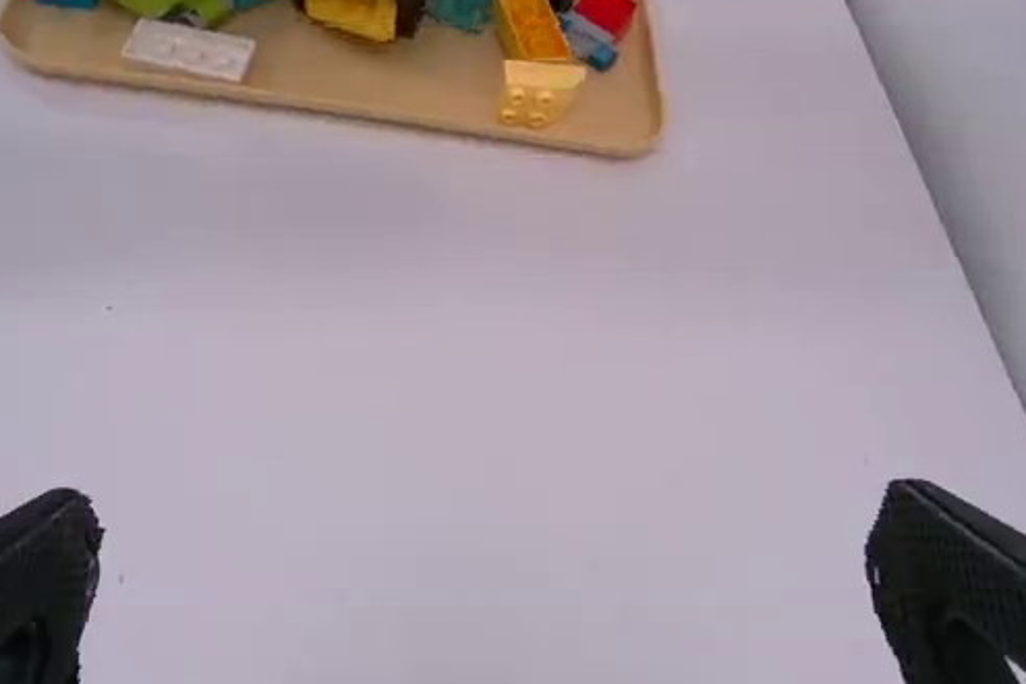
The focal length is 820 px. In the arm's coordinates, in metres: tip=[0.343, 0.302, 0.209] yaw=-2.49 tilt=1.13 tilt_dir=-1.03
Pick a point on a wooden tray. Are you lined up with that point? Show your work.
Wooden tray: pixel (434, 79)
Going straight down, the gripper lands: below the picture
Gap right in the picture: about 0.017 m
Gap up in the picture: about 0.339 m
Picture right, in the arm's axes = (cos(yaw), sin(yaw)) = (cos(-2.49), sin(-2.49)) = (-0.795, -0.606)
Picture up, in the arm's axes = (-sin(yaw), cos(yaw)) = (0.606, -0.795)
Move = gap right * picture right + gap up * picture up = 0.017 * (-0.795, -0.606) + 0.339 * (0.606, -0.795) = (0.192, -0.280) m
Goal = tip + move = (0.343, 0.302) + (0.192, -0.280) = (0.535, 0.022) m
Distance to move = sqrt(0.192^2 + (-0.280)^2) = 0.340 m
Lined up (within 0.02 m)? 0.340 >= 0.02, so no
